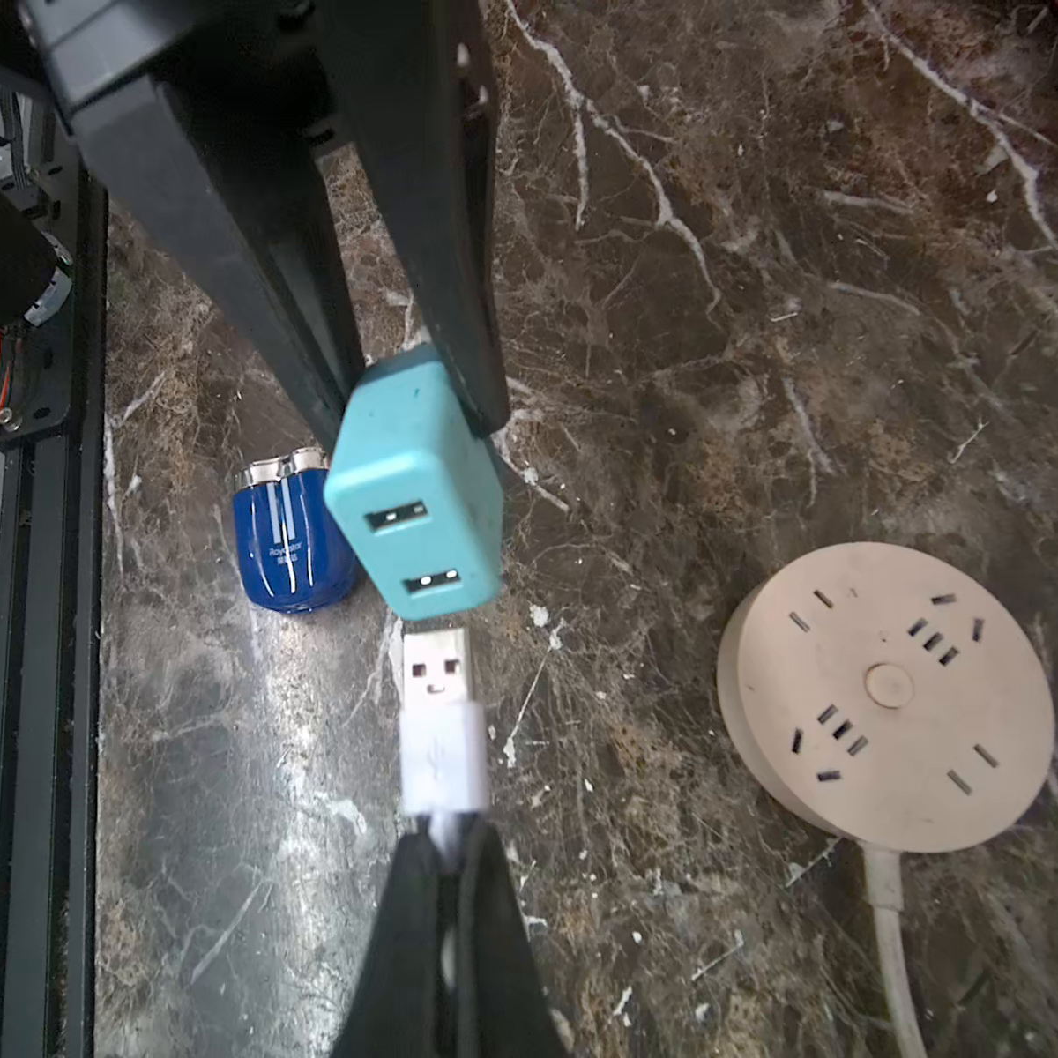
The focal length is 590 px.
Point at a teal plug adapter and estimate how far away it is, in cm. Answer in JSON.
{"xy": [411, 479], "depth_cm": 10.7}
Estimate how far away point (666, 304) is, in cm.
30.5
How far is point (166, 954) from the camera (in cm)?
25.1
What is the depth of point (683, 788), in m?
0.237
